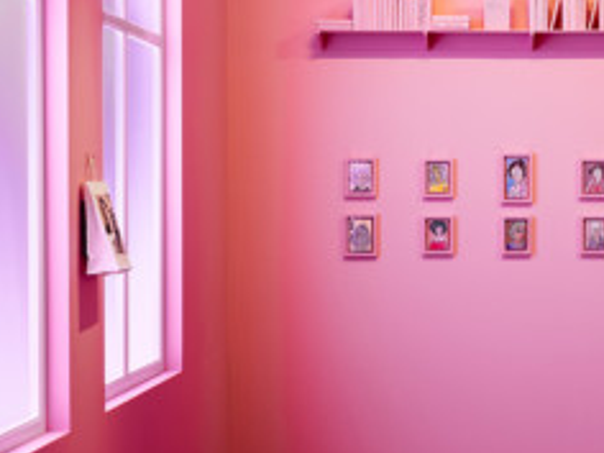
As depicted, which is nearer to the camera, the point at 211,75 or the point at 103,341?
the point at 103,341

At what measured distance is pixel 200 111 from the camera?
590 centimetres

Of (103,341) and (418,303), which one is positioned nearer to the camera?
(103,341)

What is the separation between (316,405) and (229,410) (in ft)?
1.78

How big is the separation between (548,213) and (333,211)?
1.33 meters

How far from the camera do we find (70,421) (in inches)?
159

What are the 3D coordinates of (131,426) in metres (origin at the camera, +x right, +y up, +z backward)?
(-0.76, -0.90, -4.76)

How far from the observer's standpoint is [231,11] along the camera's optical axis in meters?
6.44

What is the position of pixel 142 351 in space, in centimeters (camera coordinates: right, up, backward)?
(-81, -64, -533)

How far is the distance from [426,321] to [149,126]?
6.91ft

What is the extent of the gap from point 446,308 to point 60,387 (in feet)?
9.62

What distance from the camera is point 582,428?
6227 millimetres

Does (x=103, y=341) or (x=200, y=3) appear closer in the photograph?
(x=103, y=341)

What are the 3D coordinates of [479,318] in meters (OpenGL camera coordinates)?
(1.11, -0.57, -6.29)

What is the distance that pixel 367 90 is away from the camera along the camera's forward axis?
6.34 metres

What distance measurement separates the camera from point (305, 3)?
6383mm

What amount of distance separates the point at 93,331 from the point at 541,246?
3.07 m

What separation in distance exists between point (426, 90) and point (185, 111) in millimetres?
1564

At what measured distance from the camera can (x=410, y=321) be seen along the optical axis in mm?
6337

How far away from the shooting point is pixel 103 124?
469 cm

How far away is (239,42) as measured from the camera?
6437 millimetres
